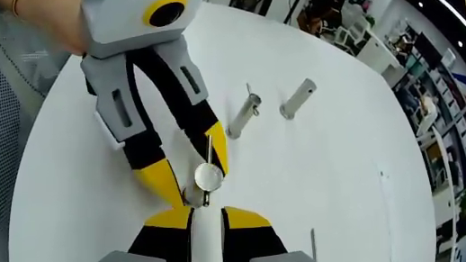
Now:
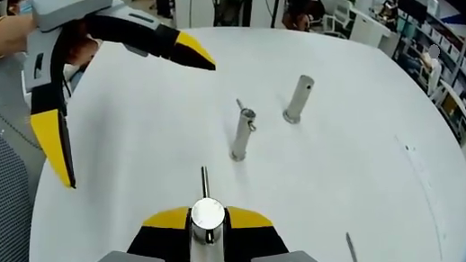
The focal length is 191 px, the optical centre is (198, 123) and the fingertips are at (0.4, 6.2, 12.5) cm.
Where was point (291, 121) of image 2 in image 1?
[286, 116]
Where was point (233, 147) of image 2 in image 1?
[231, 124]
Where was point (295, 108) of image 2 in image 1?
[292, 106]
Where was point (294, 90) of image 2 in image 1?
[296, 90]
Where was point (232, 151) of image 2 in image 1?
[229, 128]
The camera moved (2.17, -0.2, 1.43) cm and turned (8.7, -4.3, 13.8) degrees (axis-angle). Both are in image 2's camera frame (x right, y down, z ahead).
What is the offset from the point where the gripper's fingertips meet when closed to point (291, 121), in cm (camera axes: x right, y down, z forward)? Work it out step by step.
Match in image 1: (286, 116)
Lens distortion: too large to triangulate
Depth by eye: about 23.4 cm
Right of the camera: about 12.5 cm
Down from the camera: about -0.4 cm
Offset = (right, down, depth) - fingertips = (12.5, -0.4, 23.4) - (0.4, 6.2, 12.5) = (12.1, -6.6, 10.9) cm
Between the fingers? no
